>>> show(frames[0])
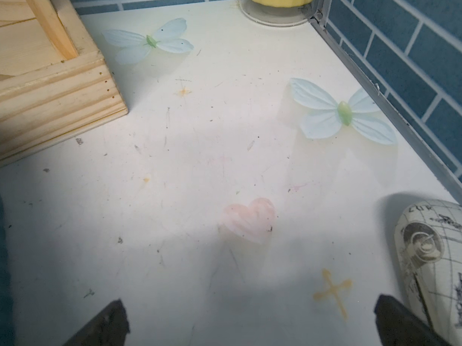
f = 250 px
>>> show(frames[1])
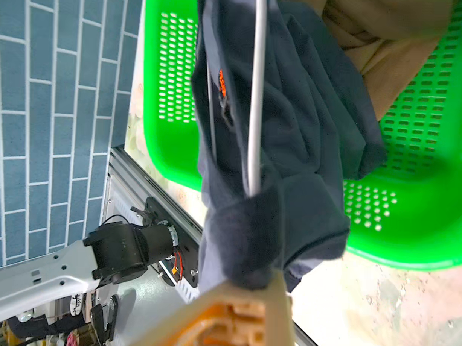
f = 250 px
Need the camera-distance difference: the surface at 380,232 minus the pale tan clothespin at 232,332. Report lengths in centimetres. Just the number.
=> 10.5
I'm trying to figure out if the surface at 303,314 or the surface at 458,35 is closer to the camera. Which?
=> surface at 458,35
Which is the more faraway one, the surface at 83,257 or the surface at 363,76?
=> surface at 83,257
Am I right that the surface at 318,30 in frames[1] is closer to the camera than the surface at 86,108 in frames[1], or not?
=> Yes
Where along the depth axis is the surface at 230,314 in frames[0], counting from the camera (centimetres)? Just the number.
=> 14.6
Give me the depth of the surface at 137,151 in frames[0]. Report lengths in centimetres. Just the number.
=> 21.4
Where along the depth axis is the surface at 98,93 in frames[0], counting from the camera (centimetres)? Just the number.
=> 21.1
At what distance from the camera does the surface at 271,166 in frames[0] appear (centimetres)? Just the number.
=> 20.4
